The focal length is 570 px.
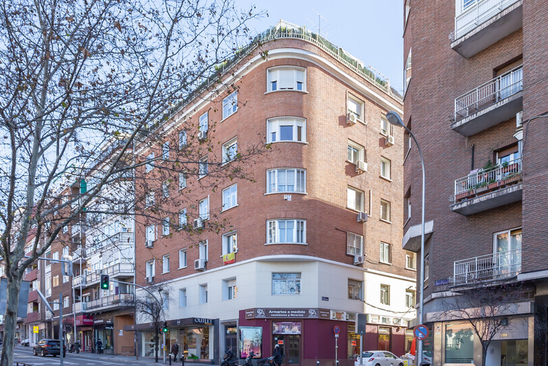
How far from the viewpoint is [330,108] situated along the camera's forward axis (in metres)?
36.1

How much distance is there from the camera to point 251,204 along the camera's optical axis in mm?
34503

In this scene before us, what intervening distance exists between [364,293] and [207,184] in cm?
1253

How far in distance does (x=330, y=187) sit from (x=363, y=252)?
17.7 feet

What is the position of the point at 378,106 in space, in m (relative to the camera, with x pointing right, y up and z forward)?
(7.50, 5.44, 40.86)

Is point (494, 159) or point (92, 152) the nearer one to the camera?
point (92, 152)

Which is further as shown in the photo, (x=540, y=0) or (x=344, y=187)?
(x=344, y=187)

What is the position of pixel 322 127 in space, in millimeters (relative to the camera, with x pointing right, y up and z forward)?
(2983, 3378, 35121)

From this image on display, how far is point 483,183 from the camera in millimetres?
19568

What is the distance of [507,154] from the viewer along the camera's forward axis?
2013 cm

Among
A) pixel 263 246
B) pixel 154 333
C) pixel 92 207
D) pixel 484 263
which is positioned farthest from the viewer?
pixel 154 333

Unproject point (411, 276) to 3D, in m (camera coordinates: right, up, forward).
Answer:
(10.17, -6.88, 42.26)

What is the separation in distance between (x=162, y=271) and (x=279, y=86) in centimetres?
1875

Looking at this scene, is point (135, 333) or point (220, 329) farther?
point (135, 333)

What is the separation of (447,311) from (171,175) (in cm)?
1194

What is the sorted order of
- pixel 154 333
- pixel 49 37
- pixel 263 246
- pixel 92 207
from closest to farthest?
pixel 49 37
pixel 92 207
pixel 263 246
pixel 154 333

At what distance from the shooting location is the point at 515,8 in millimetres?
18701

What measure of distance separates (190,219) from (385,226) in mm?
13659

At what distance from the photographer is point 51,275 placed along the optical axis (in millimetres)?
76148

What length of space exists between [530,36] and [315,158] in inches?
699

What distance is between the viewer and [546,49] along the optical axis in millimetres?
17243

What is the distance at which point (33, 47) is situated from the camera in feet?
39.7

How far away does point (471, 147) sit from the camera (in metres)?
21.4
